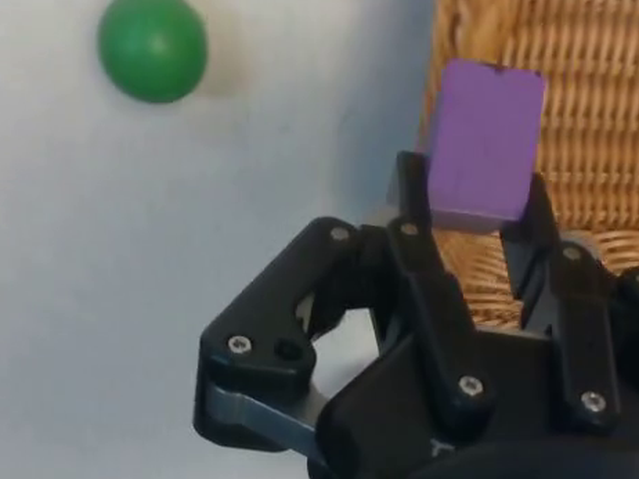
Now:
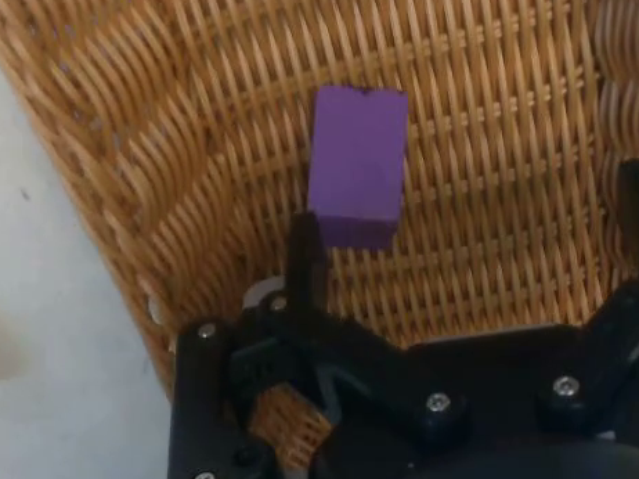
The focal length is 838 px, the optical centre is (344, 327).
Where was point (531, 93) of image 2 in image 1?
out of view
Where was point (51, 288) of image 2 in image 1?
[299, 13]
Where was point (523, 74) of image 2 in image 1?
out of view
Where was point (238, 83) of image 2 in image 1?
out of view
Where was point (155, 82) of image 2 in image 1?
out of view
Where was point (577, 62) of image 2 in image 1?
out of view
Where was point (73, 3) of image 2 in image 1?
out of view
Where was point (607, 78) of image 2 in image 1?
out of view
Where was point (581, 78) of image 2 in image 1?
out of view
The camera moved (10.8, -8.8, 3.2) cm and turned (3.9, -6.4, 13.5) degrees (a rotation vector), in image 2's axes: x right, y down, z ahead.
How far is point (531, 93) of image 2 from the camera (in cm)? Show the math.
Match in image 1: out of view, so can't triangulate
Estimated depth ≈ 27.5 cm
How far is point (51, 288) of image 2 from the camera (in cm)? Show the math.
Match in image 1: (299, 13)
Lens distortion: small
Without the rotation = (299, 13) rotated by (-3.9, 6.4, -13.5) degrees = (328, 85)
Shift in x = 328 - 51 = 277 px
Pixels from centre = 328 - 344 = -16 px
Depth = (focal length × move right - pixels from centre × move ahead) / shift = (838 × 10.8 - (-16) × 3.2) / 277 = (9050.4 - (-51.2)) / 277 = 9101.6 / 277 = 32.9 cm
